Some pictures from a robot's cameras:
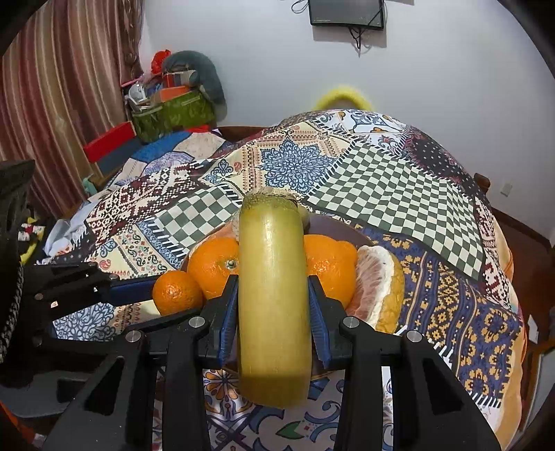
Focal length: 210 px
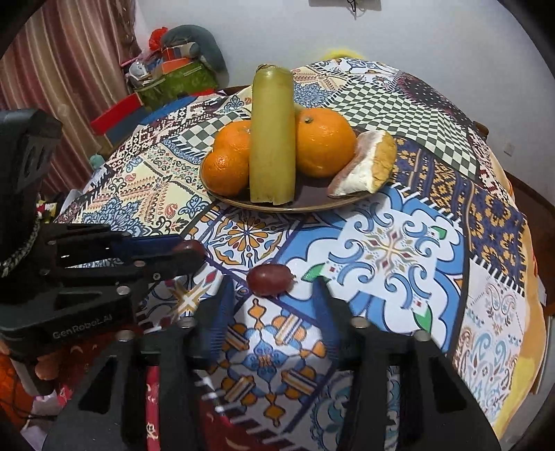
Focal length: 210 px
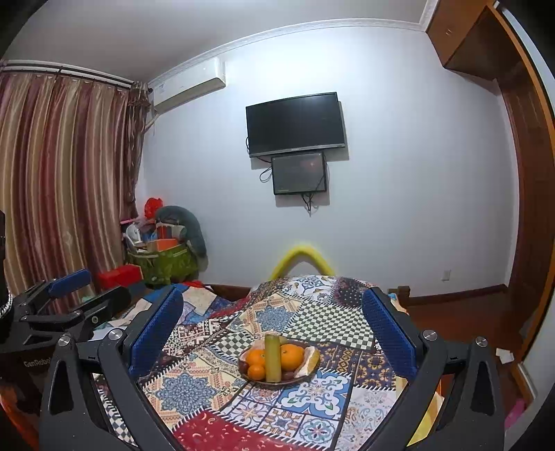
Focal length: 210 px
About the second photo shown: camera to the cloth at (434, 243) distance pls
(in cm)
Estimated at 12.4 centimetres.

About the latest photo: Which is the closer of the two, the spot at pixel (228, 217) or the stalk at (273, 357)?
The stalk at (273, 357) is the nearer one.

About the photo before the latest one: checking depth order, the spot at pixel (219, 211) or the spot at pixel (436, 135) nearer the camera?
Looks like the spot at pixel (219, 211).

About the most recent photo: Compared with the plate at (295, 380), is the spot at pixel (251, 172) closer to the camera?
No

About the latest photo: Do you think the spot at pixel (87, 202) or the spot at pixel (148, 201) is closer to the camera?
The spot at pixel (87, 202) is closer.

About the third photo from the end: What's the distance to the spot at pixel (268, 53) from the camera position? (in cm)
Looks like 99.9 centimetres.

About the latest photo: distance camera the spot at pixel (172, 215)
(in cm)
177.8 centimetres, roughly.

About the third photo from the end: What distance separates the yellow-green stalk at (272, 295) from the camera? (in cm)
About 9.4 centimetres.

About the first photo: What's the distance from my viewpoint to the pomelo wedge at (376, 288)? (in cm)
Its depth is about 12.9 centimetres.

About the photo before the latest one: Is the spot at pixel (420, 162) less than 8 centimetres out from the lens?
No

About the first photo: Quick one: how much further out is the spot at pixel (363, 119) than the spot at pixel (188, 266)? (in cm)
Roughly 23.4 centimetres farther from the camera.

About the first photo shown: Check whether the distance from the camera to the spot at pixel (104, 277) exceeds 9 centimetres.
Yes

